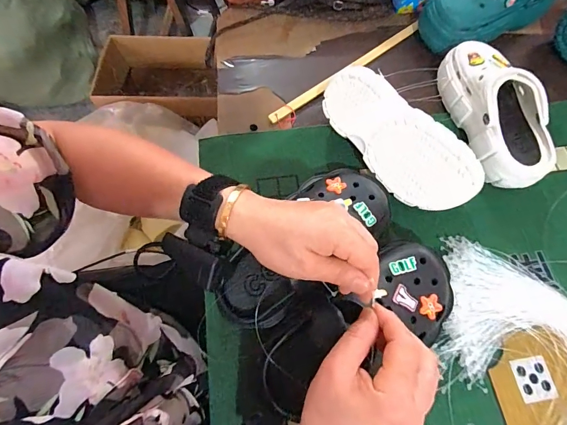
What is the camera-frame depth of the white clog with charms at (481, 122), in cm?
51.5
